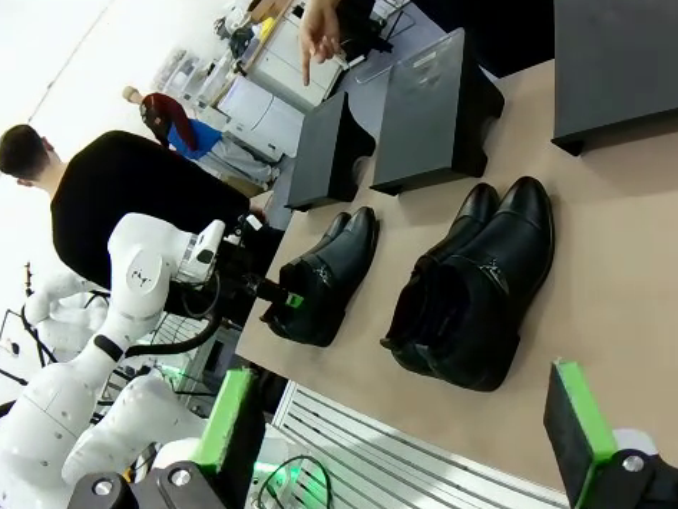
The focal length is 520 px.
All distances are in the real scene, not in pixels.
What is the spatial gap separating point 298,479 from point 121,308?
522 mm

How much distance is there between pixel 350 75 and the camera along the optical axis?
4177mm

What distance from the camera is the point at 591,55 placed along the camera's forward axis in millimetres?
525

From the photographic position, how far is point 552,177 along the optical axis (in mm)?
626

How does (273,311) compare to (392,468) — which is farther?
(273,311)

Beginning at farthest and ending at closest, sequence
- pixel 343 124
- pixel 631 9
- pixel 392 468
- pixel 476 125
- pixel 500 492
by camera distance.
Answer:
1. pixel 343 124
2. pixel 392 468
3. pixel 476 125
4. pixel 500 492
5. pixel 631 9

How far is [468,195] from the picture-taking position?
27.54 inches

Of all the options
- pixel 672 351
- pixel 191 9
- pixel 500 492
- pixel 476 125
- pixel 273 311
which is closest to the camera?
pixel 672 351

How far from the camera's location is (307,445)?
1076 millimetres

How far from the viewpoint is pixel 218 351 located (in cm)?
223.3

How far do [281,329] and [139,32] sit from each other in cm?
476.1

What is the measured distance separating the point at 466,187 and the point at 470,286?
0.281 meters

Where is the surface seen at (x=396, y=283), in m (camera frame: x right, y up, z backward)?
(0.091, -0.046, -0.823)

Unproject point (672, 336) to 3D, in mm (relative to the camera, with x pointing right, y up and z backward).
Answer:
(301, -77, -399)

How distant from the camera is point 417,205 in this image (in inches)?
34.36

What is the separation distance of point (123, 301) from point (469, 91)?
25.24 inches

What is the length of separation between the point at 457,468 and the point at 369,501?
8.09 inches

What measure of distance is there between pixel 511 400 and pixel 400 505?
35.6cm

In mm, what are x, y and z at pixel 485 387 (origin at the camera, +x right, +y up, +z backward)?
(160, -149, -547)

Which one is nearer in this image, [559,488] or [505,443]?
[559,488]

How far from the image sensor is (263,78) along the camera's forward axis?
12.759 ft

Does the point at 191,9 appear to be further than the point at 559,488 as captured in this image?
Yes

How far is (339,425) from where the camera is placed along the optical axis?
1.020m
